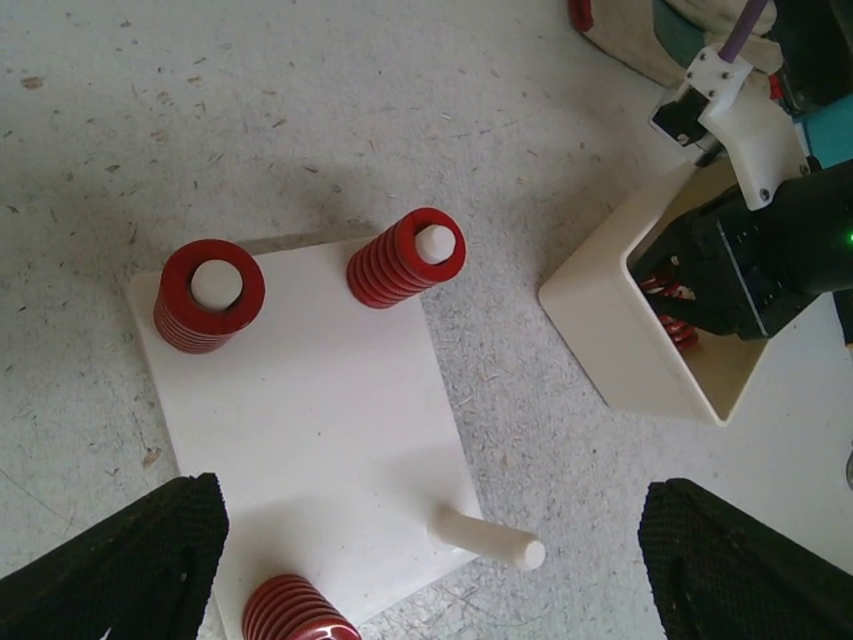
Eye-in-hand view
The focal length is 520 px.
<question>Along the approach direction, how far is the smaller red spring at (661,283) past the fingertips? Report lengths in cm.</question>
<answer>Approximately 19.9 centimeters.</answer>
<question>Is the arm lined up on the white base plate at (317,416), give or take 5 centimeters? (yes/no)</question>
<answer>No.</answer>
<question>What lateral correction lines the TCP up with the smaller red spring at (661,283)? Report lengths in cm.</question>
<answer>Right by 12.3 centimeters.</answer>
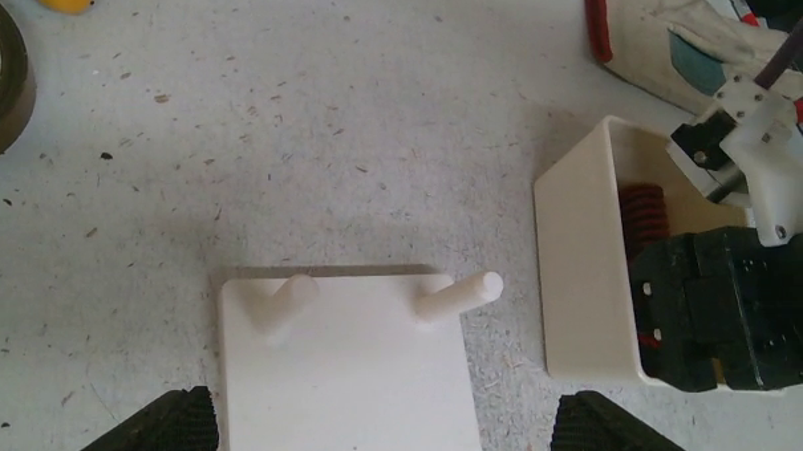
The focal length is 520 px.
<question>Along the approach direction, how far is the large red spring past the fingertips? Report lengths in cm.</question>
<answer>Approximately 23.4 centimeters.</answer>
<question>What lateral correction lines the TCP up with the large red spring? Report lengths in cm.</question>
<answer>Right by 15.9 centimeters.</answer>
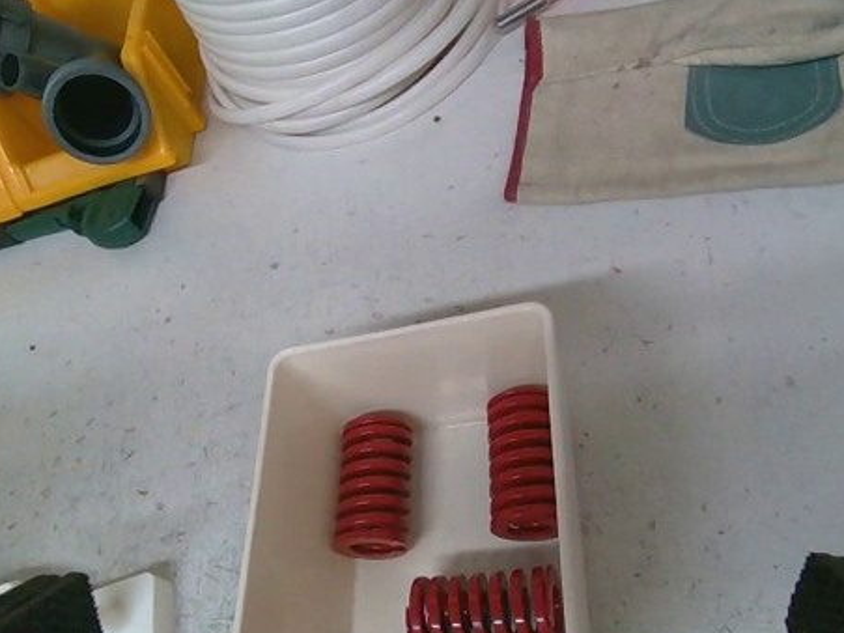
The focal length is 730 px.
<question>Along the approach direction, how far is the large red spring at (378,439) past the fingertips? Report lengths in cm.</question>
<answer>Approximately 17.7 centimeters.</answer>
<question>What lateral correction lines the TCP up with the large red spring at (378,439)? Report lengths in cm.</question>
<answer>Left by 2.3 centimeters.</answer>
